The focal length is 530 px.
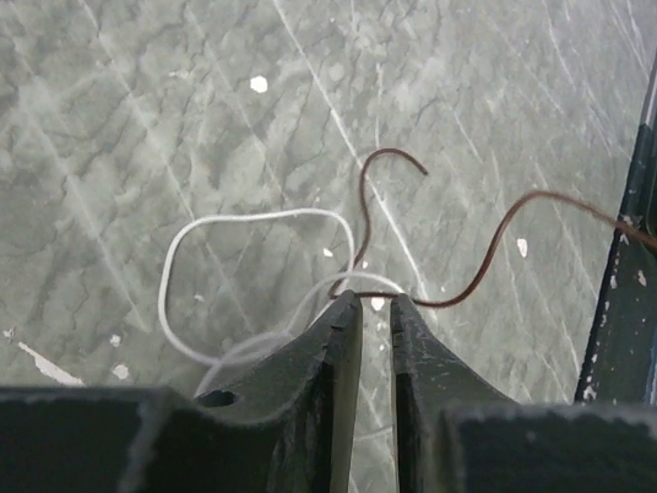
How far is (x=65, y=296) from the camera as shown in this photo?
0.15m

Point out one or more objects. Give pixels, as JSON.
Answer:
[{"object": "brownish-red cable", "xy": [580, 204]}, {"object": "white cable", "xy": [258, 217]}]

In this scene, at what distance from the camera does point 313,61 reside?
0.22m

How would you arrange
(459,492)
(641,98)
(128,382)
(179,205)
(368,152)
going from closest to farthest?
1. (459,492)
2. (128,382)
3. (179,205)
4. (368,152)
5. (641,98)

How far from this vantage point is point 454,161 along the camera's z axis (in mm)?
258

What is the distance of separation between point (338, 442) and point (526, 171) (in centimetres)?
23.5

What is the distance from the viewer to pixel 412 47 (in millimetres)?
260

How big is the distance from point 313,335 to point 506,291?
176 mm

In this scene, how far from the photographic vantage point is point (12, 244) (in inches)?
5.87

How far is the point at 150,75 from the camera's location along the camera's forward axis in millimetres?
180

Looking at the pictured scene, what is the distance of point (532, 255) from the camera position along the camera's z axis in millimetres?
278

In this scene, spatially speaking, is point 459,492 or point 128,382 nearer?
point 459,492

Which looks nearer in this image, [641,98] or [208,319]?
[208,319]

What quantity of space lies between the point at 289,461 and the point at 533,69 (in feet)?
1.08

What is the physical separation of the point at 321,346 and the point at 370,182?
0.13 m

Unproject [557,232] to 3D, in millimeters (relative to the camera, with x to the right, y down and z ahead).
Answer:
(135, -8, 297)

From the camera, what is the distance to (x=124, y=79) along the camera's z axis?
6.91 inches

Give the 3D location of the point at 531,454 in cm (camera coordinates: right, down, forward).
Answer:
(1.2, 1.3, 3.1)
